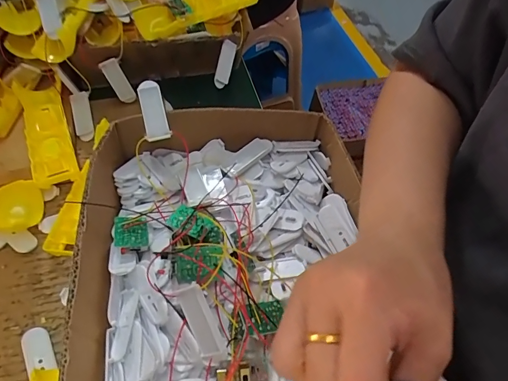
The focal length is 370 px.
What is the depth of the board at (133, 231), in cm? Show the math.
Edge pixels: (113, 233), (148, 233)
True span ≈ 2.9 cm
Apparent span = 148 - 113 = 35 px
Depth = focal length × true span / apparent span = 370 × 2.9 / 35 = 30.7 cm
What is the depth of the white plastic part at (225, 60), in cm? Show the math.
Edge pixels: (230, 41), (218, 89)
True span ≈ 6.4 cm
Apparent span = √((230 - 218)² + (89 - 41)²) = 49 px
Depth = focal length × true span / apparent span = 370 × 6.4 / 49 = 48.3 cm
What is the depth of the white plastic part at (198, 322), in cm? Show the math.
Edge pixels: (185, 284), (218, 361)
True span ≈ 6.1 cm
Apparent span = √((218 - 185)² + (361 - 284)²) = 84 px
Depth = focal length × true span / apparent span = 370 × 6.1 / 84 = 26.9 cm
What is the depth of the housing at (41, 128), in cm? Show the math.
Edge pixels: (17, 82), (41, 186)
True span ≈ 11.9 cm
Apparent span = √((41 - 17)² + (186 - 82)²) = 107 px
Depth = focal length × true span / apparent span = 370 × 11.9 / 107 = 41.1 cm
